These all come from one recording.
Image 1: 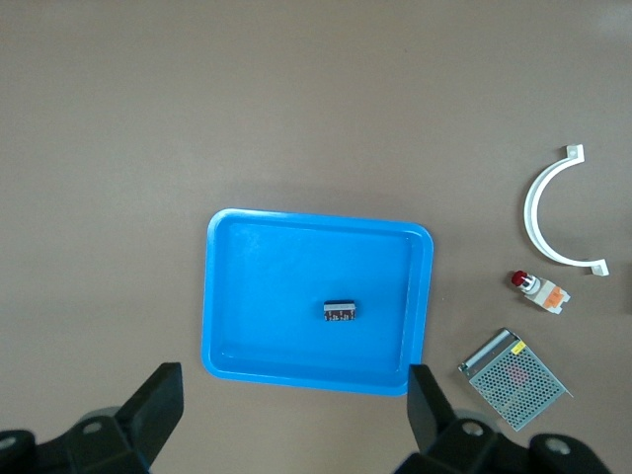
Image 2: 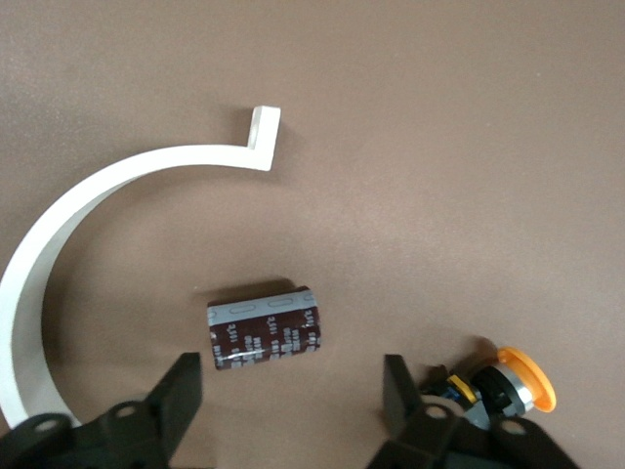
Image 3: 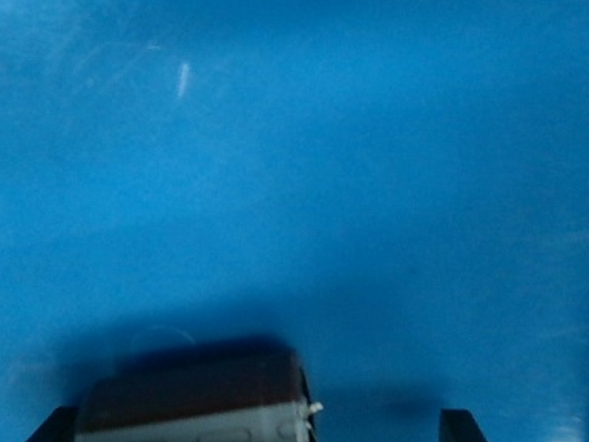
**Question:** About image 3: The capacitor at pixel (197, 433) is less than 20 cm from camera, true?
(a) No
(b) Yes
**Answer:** b

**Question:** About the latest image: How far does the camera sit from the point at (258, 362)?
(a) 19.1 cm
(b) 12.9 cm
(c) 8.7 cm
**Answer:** b

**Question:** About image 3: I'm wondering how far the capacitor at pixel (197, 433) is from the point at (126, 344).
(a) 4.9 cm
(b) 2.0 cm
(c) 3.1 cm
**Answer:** c

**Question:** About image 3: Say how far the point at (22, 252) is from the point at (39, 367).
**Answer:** 3.1 cm

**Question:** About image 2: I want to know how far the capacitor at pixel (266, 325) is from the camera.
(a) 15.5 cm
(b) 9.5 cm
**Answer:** a

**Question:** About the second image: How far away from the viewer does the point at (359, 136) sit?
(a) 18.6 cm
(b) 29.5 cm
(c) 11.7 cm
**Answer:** a

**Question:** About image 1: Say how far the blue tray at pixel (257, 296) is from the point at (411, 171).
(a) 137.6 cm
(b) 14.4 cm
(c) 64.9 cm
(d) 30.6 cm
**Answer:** d

